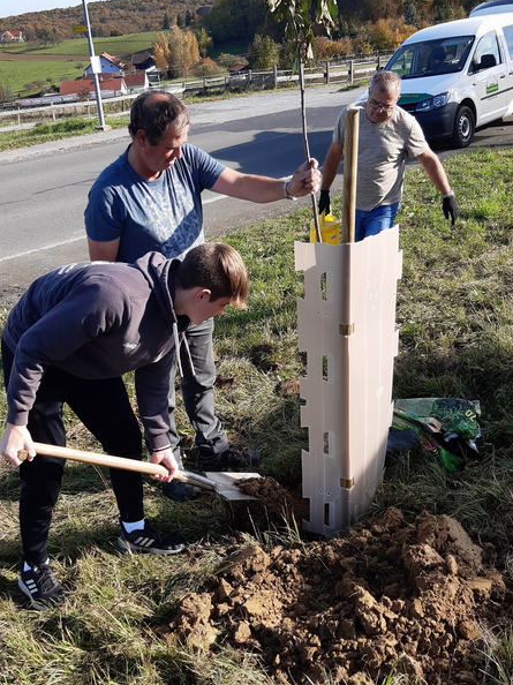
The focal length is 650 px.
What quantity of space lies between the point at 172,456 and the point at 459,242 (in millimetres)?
4084

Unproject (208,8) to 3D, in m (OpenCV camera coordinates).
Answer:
(-5.66, -38.97, 75.07)

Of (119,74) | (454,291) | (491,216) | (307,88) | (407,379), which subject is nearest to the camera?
(407,379)

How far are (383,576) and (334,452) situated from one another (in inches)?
19.9

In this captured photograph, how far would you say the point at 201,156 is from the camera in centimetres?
308

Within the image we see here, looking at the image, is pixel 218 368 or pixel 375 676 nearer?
pixel 375 676

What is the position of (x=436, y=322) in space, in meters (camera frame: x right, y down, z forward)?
(1.23, -0.14, 4.46)

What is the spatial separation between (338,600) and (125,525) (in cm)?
102

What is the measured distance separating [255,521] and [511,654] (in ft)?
4.05

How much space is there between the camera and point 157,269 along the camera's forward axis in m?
2.32

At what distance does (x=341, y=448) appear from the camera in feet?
8.80

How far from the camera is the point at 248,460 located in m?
3.47

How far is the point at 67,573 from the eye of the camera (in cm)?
275

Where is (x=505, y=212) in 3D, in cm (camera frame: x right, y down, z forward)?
(247, -129, 645)

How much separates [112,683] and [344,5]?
58776mm

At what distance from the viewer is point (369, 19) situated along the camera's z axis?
47844 mm

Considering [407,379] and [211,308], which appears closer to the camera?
[211,308]

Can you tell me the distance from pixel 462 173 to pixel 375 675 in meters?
7.42

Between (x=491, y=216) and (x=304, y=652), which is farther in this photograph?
(x=491, y=216)

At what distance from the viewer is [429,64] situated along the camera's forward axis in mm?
11263

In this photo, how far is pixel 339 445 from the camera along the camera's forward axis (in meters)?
2.68

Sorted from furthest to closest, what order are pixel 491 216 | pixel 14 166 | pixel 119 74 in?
pixel 119 74 → pixel 14 166 → pixel 491 216

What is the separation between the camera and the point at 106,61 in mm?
20832
